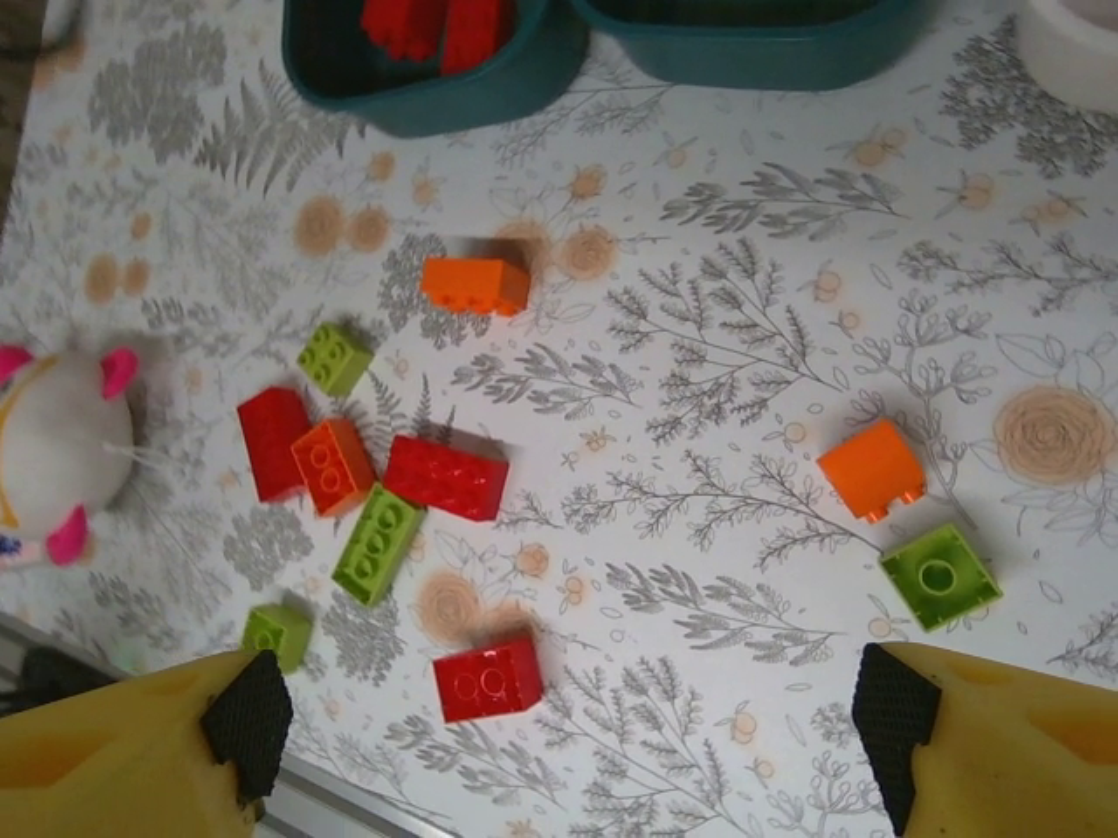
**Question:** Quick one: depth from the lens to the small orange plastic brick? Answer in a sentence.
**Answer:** The small orange plastic brick sits about 26.8cm away.

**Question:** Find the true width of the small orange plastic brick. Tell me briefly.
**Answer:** 3.2cm or so.

